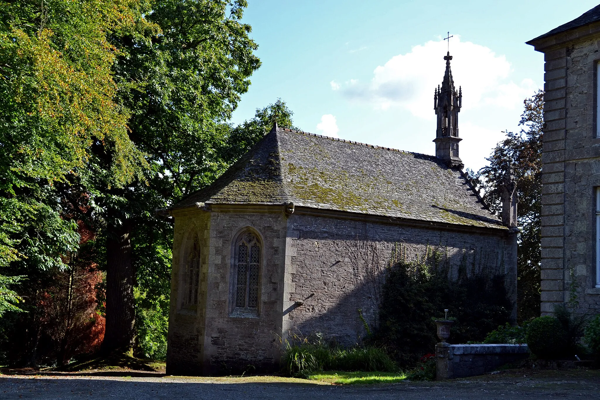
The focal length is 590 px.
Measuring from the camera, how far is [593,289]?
12.9 metres

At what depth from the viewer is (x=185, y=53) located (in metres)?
21.3

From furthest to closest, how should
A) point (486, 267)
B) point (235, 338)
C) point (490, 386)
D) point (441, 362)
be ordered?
point (486, 267) > point (235, 338) > point (441, 362) > point (490, 386)

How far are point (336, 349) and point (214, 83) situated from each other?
11183 mm

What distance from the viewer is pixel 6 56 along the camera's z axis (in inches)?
499

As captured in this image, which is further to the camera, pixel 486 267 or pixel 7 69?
pixel 486 267

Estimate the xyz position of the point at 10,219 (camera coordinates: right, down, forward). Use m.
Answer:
(-7.04, 0.47, 14.28)

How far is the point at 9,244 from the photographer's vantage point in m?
14.1

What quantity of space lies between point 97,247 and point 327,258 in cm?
1005

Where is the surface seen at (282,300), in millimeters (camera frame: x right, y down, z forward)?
(-504, 2913, 16953)

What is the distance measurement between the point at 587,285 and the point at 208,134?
13.3 m

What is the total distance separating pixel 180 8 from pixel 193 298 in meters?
10.4

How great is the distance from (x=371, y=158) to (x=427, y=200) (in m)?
2.68

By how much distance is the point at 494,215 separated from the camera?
2378 cm

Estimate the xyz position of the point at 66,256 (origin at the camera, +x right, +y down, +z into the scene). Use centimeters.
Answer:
(-943, 229, 2373)

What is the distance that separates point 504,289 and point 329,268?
827cm

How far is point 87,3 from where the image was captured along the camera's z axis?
47.2 ft

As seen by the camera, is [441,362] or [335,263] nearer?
[441,362]

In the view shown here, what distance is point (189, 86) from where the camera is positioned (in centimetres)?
2055

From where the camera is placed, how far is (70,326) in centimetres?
2553

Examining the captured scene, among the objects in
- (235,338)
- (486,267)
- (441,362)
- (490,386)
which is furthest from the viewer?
(486,267)

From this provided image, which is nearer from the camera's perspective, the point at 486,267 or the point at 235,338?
the point at 235,338

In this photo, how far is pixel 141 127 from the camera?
19.9 m
